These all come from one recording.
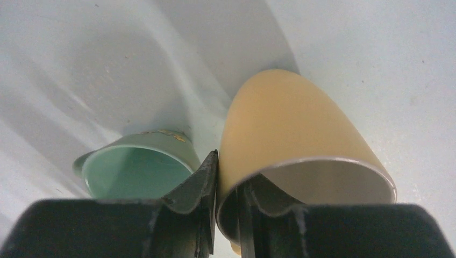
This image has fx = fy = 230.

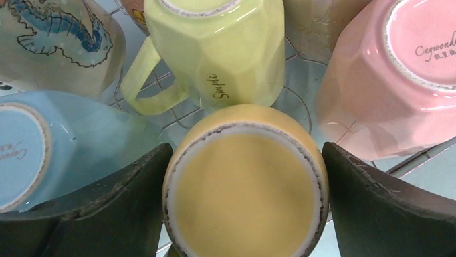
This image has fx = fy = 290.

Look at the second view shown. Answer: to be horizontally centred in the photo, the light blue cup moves right.
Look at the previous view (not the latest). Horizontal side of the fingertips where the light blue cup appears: left
